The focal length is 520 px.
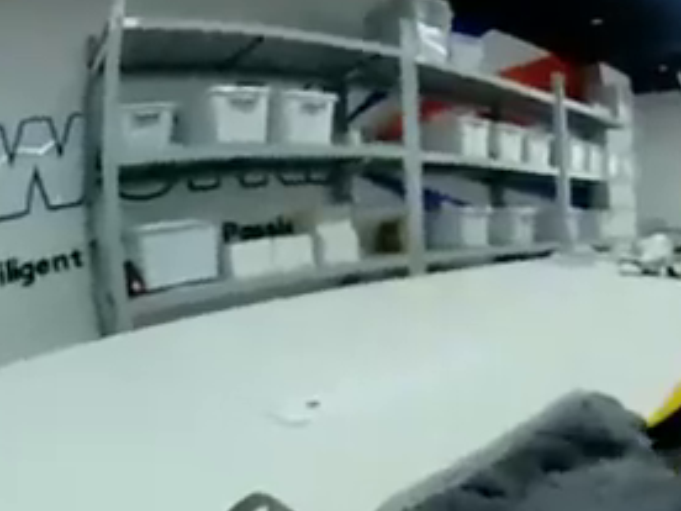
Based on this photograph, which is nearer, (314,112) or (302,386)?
(302,386)

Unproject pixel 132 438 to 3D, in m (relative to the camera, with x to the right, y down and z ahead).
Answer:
(-0.157, 0.122, 0.346)

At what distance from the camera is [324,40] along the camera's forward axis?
7.822 ft

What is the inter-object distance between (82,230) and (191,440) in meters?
2.311

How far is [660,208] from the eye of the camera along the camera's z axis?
5.095 meters

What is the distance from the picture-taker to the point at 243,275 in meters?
2.427

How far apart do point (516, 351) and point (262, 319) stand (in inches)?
17.21

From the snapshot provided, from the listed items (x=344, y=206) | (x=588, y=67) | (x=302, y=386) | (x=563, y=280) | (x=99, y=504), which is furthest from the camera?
(x=588, y=67)

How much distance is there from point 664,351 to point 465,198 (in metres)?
3.690

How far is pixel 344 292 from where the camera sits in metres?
1.043

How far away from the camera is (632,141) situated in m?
4.877

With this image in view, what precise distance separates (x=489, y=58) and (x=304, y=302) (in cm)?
395.6

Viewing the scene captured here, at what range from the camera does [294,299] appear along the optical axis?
0.996m

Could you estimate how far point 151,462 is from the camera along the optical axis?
300 mm

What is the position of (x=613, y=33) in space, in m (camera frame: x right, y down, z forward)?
(2.340, -2.228, 4.133)

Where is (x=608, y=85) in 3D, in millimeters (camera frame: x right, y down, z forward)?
(2586, -1895, 4718)

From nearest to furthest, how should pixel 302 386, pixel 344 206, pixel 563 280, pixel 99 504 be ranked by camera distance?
pixel 99 504 < pixel 302 386 < pixel 563 280 < pixel 344 206

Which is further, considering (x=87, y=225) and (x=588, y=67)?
(x=588, y=67)

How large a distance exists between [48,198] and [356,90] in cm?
192.6

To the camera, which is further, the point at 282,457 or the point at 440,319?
the point at 440,319

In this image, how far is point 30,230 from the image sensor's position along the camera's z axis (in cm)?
216.3

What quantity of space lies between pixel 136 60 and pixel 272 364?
2.238 m

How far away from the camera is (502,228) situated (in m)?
3.480
